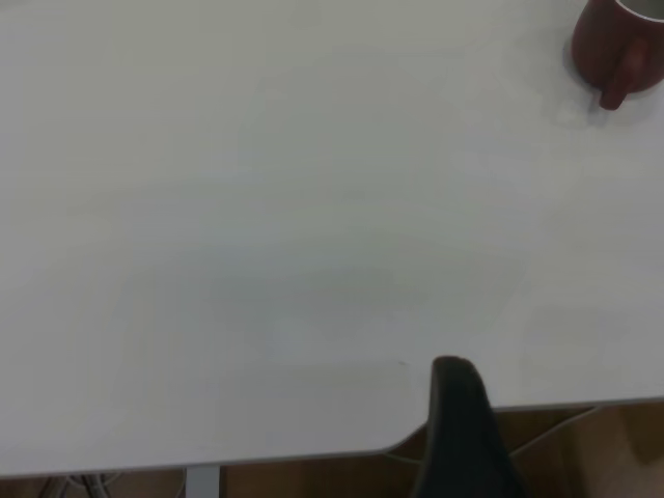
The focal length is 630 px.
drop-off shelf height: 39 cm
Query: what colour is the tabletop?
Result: white or pale grey
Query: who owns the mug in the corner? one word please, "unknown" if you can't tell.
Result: unknown
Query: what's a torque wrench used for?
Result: it's used to tighten a bolt or nut to a set torque.
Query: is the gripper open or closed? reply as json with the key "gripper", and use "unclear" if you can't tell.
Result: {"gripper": "unclear"}
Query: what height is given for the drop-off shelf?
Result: the drop-off shelf height is given as 39 cm.
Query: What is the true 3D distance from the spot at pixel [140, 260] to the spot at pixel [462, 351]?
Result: roughly 25.7 cm
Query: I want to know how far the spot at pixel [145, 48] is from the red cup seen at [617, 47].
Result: I get 41.4 cm.
